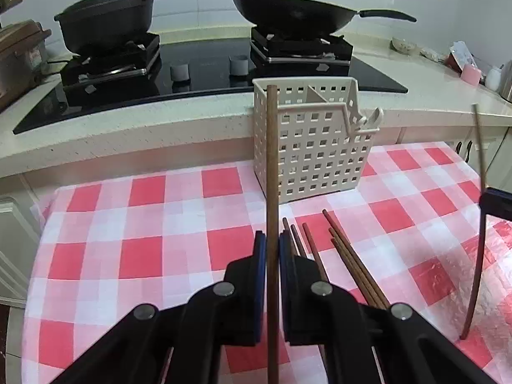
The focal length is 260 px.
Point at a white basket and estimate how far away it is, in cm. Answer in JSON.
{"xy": [326, 139], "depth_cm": 29.7}
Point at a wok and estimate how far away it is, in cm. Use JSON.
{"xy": [293, 16], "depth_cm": 44.4}
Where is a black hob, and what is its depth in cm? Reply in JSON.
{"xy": [207, 58], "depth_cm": 52.7}
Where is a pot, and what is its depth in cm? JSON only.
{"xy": [98, 24], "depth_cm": 35.1}
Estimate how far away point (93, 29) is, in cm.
35.4
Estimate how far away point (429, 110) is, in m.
0.427
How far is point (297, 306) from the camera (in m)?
0.069
